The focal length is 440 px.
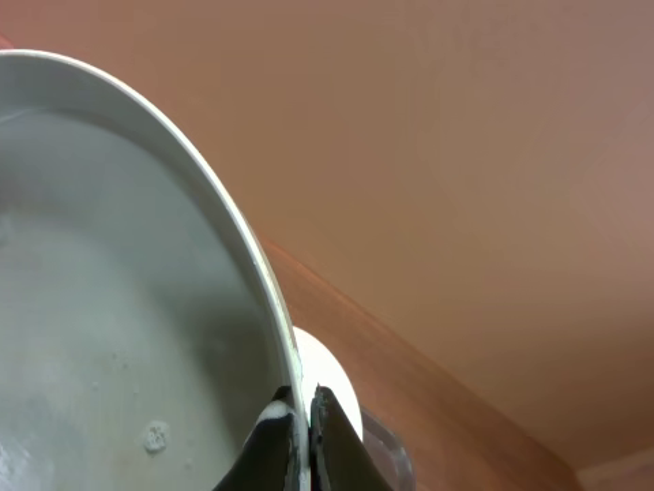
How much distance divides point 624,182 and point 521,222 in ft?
0.41

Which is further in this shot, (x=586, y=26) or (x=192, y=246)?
(x=586, y=26)

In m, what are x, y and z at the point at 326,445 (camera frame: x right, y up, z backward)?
(0.000, -0.030, -0.067)

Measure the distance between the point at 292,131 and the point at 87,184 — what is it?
1.508 feet

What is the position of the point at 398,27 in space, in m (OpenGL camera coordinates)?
(0.078, 0.239, -0.487)

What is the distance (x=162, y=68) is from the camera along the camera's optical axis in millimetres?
529

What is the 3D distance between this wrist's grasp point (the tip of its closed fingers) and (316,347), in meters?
0.44

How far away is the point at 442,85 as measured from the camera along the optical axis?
518mm

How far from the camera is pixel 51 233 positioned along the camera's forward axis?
12.8cm

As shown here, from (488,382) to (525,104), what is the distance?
48.2 cm

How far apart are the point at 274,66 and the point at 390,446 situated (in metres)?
0.48

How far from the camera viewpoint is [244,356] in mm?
113

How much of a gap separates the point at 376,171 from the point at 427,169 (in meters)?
0.06

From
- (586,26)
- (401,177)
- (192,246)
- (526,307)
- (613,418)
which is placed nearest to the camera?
(192,246)

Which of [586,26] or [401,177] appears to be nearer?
[586,26]

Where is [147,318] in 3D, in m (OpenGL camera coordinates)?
(-0.051, -0.021, -0.122)

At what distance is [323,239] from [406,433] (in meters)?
0.29

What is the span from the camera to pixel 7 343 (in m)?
0.13

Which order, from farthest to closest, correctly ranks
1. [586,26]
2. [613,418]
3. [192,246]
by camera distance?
[613,418] → [586,26] → [192,246]

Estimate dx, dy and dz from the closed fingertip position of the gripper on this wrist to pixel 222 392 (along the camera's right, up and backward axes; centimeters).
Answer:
(-2.2, -0.4, -2.1)

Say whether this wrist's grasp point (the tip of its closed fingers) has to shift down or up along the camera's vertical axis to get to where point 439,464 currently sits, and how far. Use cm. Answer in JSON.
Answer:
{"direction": "down", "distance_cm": 26.0}

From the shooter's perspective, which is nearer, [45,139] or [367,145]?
[45,139]

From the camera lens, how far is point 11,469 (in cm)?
13.1

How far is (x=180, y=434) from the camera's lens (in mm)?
119

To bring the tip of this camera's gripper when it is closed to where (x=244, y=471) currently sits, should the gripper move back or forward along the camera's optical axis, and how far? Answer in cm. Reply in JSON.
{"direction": "back", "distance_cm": 3.5}

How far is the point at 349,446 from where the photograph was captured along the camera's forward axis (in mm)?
67

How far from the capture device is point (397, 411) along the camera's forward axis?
1.999ft
